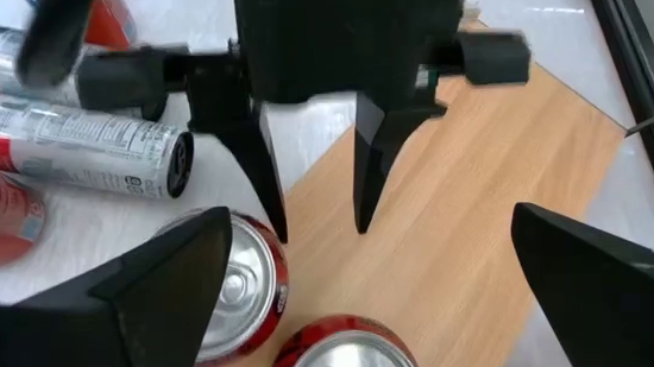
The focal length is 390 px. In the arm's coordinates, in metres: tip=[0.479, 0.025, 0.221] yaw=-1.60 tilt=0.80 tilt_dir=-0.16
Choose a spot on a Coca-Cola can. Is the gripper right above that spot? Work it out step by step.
Coca-Cola can: pixel (252, 301)
Spot straight below the gripper: (318, 297)
Offset right in the image ~ -0.035 m
Offset up in the image ~ -0.015 m
Image right, in the arm's axes = (cos(yaw), sin(yaw)) = (cos(-1.60), sin(-1.60)) = (-0.029, -1.000)
Image up, in the arm's axes = (-sin(yaw), cos(yaw)) = (1.000, -0.029)
Move = offset right * image right + offset up * image up = -0.035 * (-0.029, -1.000) + (-0.015) * (1.000, -0.029) = (-0.014, 0.035) m
Goal = tip + move = (0.479, 0.025) + (-0.014, 0.035) = (0.465, 0.060) m
Distance to move = sqrt((-0.014)**2 + 0.035**2) = 0.038 m
Lined up (within 0.02 m)? 0.038 >= 0.02, so no
